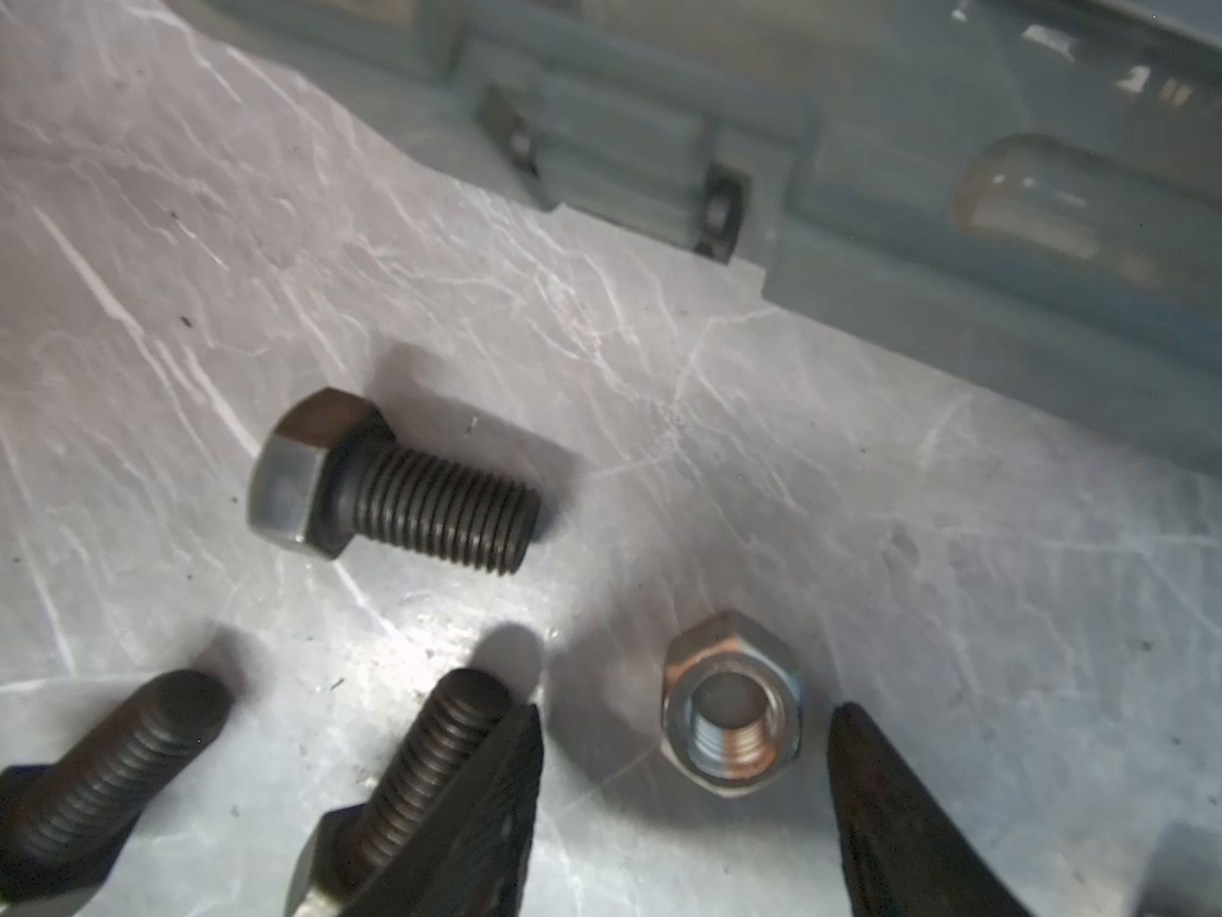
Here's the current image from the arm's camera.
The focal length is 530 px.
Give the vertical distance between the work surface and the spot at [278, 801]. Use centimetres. ~0.0 centimeters
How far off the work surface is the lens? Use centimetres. ~9.9 centimeters
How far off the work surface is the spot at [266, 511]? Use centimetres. ~2.4 centimeters
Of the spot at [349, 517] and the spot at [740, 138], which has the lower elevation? the spot at [349, 517]
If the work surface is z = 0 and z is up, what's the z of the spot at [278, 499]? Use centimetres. ~2.4 centimeters
